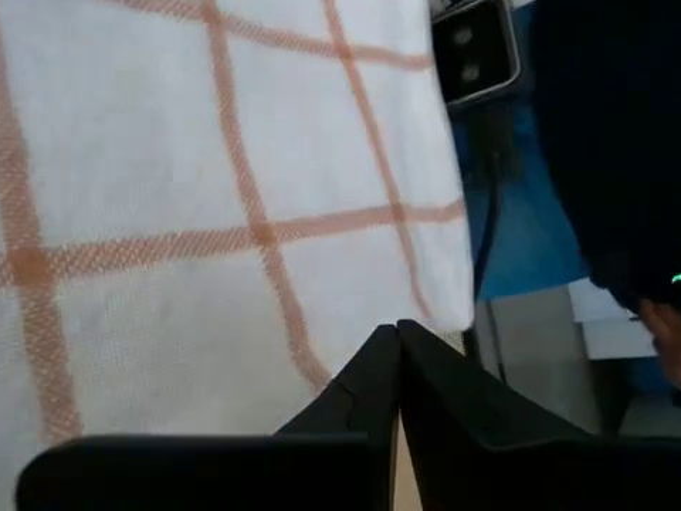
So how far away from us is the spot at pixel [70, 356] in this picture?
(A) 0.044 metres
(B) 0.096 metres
(B)
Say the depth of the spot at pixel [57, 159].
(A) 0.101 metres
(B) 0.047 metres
(A)
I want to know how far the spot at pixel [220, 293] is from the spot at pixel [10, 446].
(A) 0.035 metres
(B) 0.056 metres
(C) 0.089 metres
(B)
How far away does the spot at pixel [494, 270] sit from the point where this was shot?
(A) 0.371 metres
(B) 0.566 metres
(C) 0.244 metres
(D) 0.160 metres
(C)
